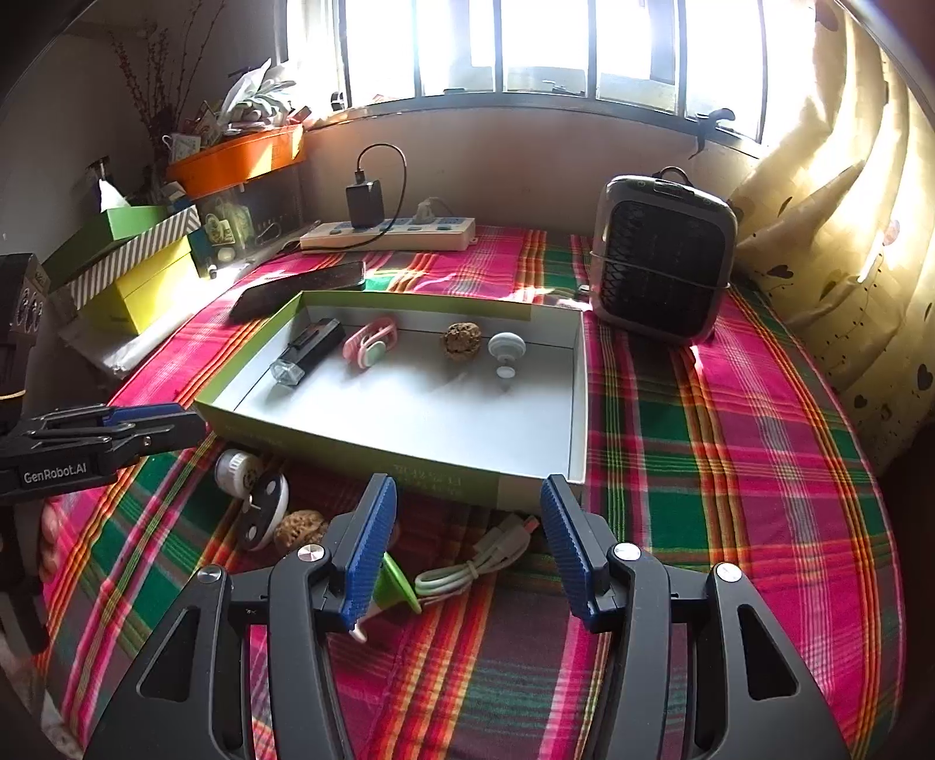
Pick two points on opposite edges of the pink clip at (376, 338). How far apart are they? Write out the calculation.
Actual size ≈ 4.6 cm
Edge pixels: (348, 361), (395, 325)
Size in pixels = √((395 - 348)² + (361 - 325)²) = 59 px
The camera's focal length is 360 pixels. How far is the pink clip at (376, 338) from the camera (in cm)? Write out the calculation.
Depth = focal length × actual size / size in pixels = 360 × 4.6 / 59 = 28.1 cm
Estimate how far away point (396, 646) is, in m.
0.126
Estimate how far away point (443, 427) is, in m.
0.217
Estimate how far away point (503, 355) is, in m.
0.244
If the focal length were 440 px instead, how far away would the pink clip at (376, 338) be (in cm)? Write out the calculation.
Depth = focal length × actual size / size in pixels = 440 × 4.6 / 59 = 34.3 cm
